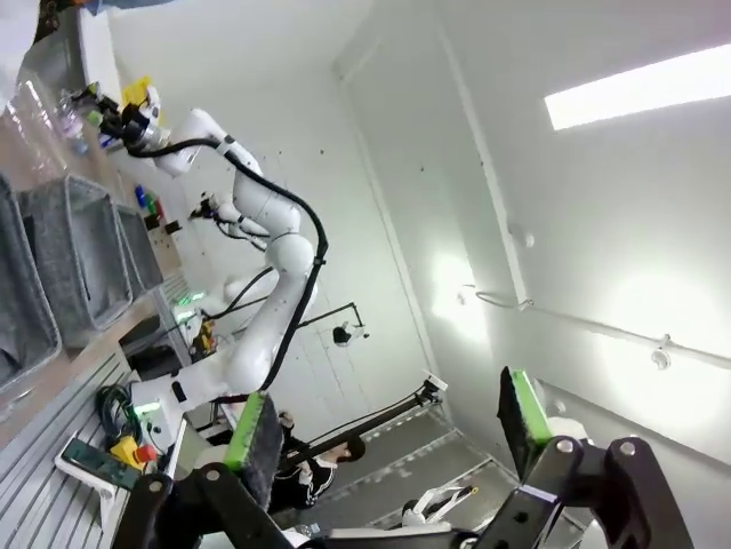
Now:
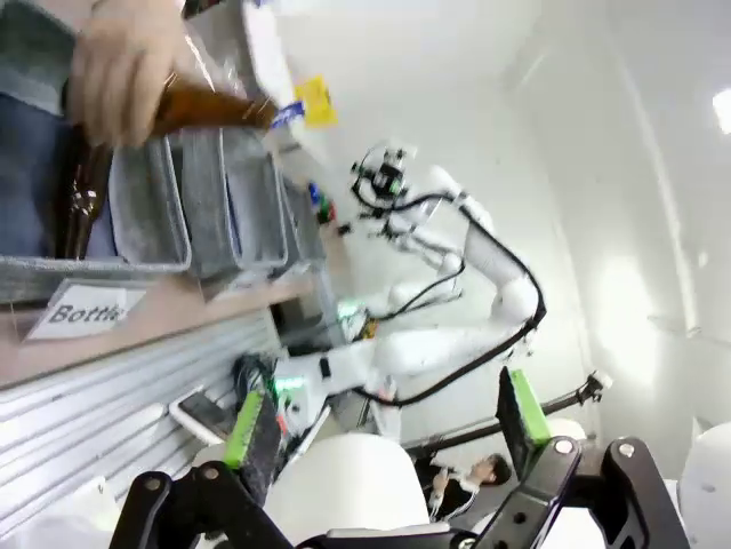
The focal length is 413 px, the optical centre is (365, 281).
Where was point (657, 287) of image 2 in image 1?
[485, 266]
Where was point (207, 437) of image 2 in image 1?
[92, 480]
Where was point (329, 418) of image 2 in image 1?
[187, 429]
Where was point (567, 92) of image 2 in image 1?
[396, 84]
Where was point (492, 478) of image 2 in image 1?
[348, 454]
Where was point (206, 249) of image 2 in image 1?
[66, 320]
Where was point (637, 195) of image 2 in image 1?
[463, 182]
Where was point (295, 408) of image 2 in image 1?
[157, 430]
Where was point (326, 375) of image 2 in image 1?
[181, 398]
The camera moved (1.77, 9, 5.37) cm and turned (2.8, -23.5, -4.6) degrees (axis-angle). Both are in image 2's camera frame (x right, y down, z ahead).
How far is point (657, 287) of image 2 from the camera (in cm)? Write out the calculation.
Same point in image 1: (485, 266)
Lens distortion: too large to triangulate
Depth ~ 215.9 cm
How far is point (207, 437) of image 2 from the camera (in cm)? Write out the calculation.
Same point in image 1: (92, 480)
Lens distortion: too large to triangulate
Depth ~ 60.7 cm
